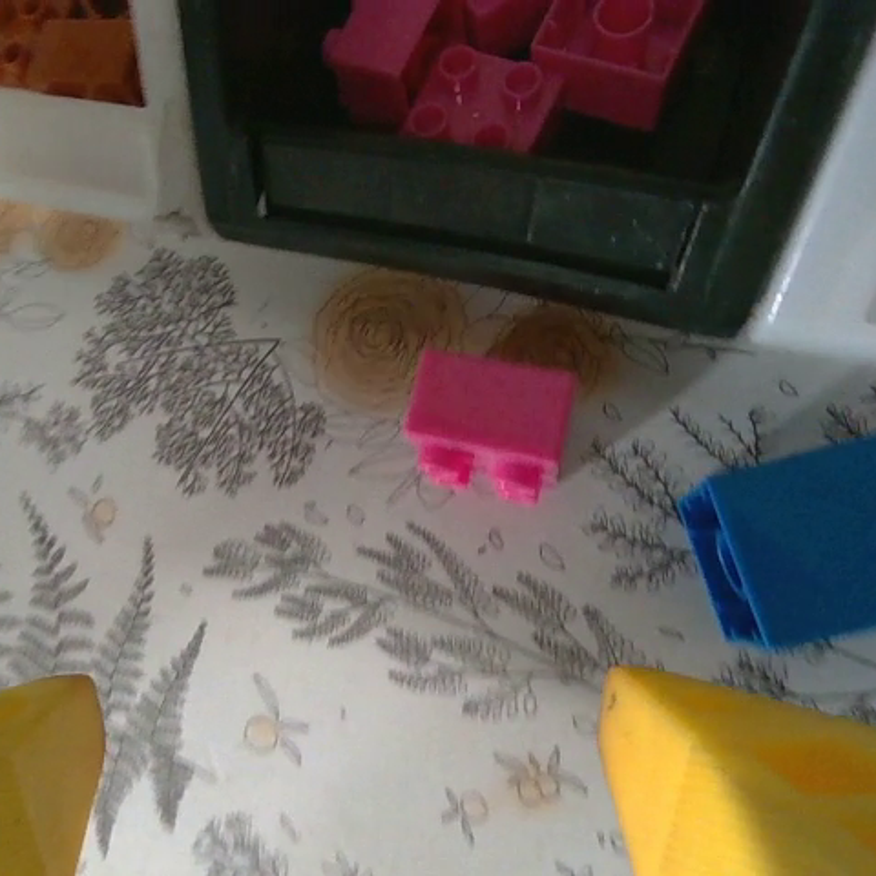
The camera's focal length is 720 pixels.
Told to pick the object farther left in the photo, which should the robot choose: the loose blue lego at (813, 533) or the loose pink lego at (490, 420)? Answer in JSON. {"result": "the loose pink lego"}
Would sliding the loose pink lego at (490, 420) rightward in the image start closing the horizontal gap to the loose blue lego at (813, 533)? Answer in JSON. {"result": "yes"}
